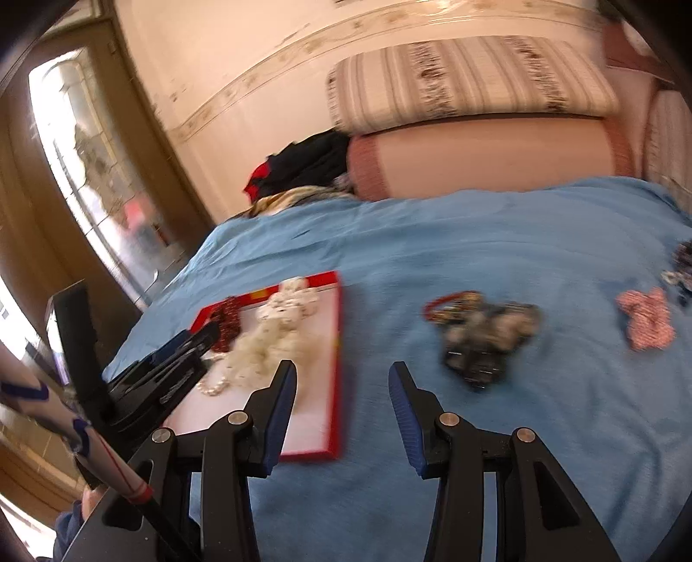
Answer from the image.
Operator: Depth reading at the blue bedspread at pixel (x=433, y=242)? A rough figure will do.
Robot: About 40 centimetres.
Operator: For this image, determine the depth of the spot at (x=307, y=283). A rough figure will do.
Robot: About 40 centimetres.
Operator: which one is more distant the spot at (x=374, y=355) or the spot at (x=526, y=316)
Robot: The spot at (x=374, y=355).
Operator: Which is farther out, the spot at (x=257, y=198) or the spot at (x=451, y=325)?
Robot: The spot at (x=257, y=198).
Operator: What is the distance between the camera and the spot at (x=431, y=259)? A rough figure will do.
Robot: About 37 centimetres.
Operator: the camera and the spot at (x=253, y=103) less than 30 centimetres apart? Answer yes or no.
Robot: No.
Operator: What distance separates the blue bedspread at pixel (x=433, y=242) from the spot at (x=307, y=283)? A rough figure will do.
Robot: About 21 centimetres.
Operator: How far are the spot at (x=253, y=103) and the spot at (x=374, y=355) from each other? A rough figure will do.
Robot: About 107 centimetres.
